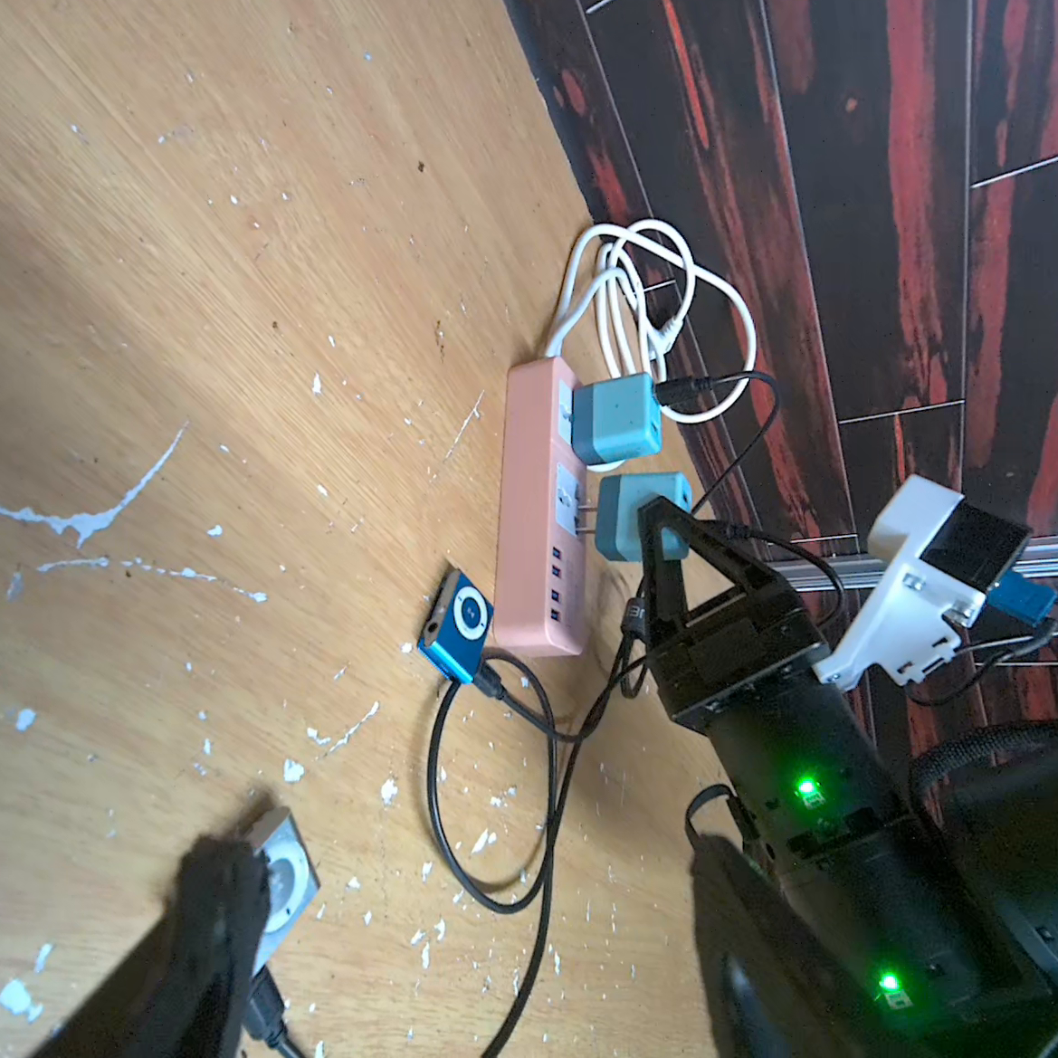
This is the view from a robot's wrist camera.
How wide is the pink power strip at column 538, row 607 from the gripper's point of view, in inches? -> Around 1.7 inches.
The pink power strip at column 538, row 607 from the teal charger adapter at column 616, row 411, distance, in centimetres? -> Around 11.0 centimetres.
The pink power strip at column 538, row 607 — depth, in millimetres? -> Around 300 millimetres.
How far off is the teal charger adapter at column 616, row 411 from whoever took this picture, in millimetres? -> Around 330 millimetres.
